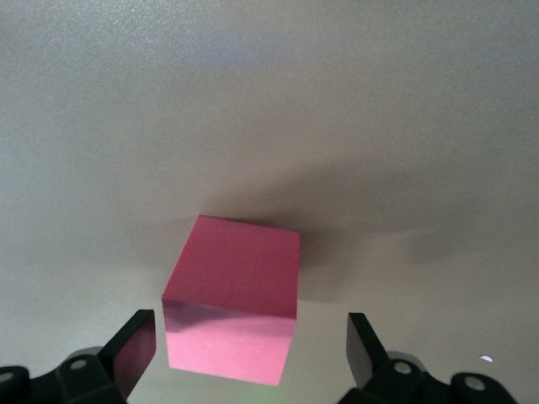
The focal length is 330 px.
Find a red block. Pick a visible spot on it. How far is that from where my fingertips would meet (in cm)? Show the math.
Where the fingertips would meet: pixel (251, 328), depth: about 16.4 cm
Red block: pixel (231, 294), depth: about 14.6 cm
Forward = object depth - fingertip depth = 14.6 - 16.4 = -1.8 cm
Right of the fingertips: about -0.8 cm
Down from the fingertips: about -2.3 cm
Straight-line distance = sqrt(forward^2 + right^2 + down^2) = sqrt((-1.8)^2 + (-0.8)^2 + (-2.3)^2) = 3.0 cm
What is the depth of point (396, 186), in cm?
16.5
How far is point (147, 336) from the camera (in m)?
0.143
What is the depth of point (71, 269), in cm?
22.7
